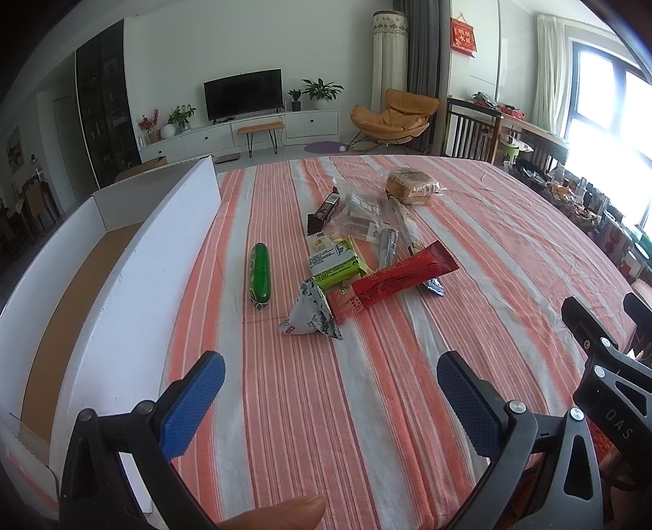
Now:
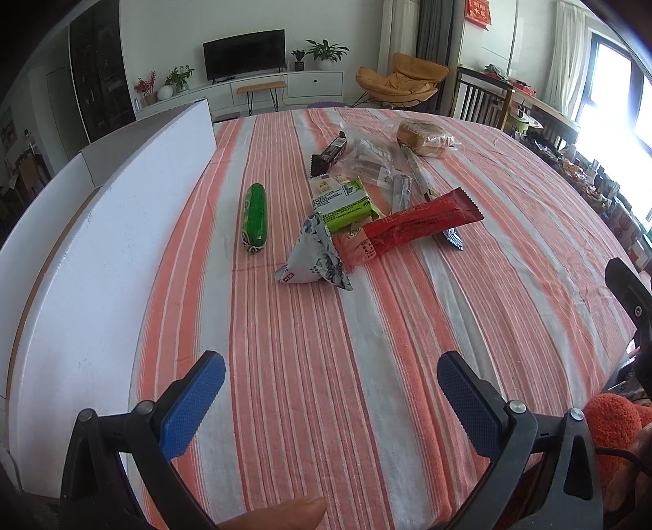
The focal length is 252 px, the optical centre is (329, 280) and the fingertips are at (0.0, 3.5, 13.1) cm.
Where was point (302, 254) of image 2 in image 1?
[300, 311]
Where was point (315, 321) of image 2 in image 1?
[313, 366]
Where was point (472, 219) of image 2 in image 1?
[448, 270]
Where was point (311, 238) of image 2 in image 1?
[307, 299]
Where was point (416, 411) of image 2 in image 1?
[398, 436]
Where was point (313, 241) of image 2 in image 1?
[309, 301]
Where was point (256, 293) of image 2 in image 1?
[263, 343]
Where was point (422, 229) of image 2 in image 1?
[403, 283]
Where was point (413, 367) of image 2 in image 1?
[395, 401]
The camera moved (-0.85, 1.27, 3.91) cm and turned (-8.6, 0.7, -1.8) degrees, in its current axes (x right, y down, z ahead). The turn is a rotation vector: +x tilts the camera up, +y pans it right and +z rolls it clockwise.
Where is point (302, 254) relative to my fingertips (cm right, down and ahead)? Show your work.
Match in image 1: (300, 311)
Lens distortion: too large to triangulate
Estimated depth ≈ 17.8 cm
Right of the camera = (x − centre x) × depth / focal length = (302 − 329) × 17.8 / 252 = -1.9 cm
Down from the camera = (y − centre y) × depth / focal length = (254 − 280) × 17.8 / 252 = -1.8 cm
Offset = (right, down, depth) − fingertips = (-1.9, -1.8, 17.8) − (0.0, 3.5, 13.1) = (-1.9, -5.3, 4.7) cm
Between the fingers? no
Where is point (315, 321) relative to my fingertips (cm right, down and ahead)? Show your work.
Match in image 1: (313, 366)
Lens distortion: small
With the camera's turn undone = (313, 366) rotated by (8.6, -0.7, 1.8) degrees = (309, 325)
Parallax in x = 309 − 315 = -6 px, too small to triangulate
Estimated depth ≈ 17.9 cm
Right of the camera = (x − centre x) × depth / focal length = (315 − 329) × 17.9 / 252 = -1.0 cm
Down from the camera = (y − centre y) × depth / focal length = (321 − 280) × 17.9 / 252 = 2.9 cm
Offset = (right, down, depth) − fingertips = (-1.0, 2.9, 17.9) − (0.0, 3.5, 13.1) = (-1.0, -0.6, 4.8) cm
Between the fingers? no
